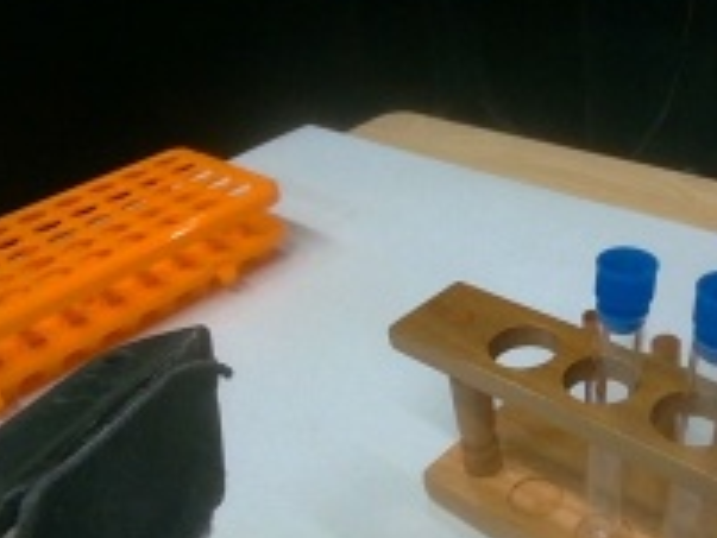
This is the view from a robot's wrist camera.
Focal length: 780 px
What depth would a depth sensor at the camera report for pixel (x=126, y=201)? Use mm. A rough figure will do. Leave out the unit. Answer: 505
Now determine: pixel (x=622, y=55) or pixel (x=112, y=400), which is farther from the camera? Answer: pixel (x=622, y=55)
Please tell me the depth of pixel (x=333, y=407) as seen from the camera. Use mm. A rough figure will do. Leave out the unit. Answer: 368
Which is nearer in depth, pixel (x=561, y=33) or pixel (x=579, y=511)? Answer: pixel (x=579, y=511)
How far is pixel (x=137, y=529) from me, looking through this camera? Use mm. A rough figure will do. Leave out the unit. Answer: 73
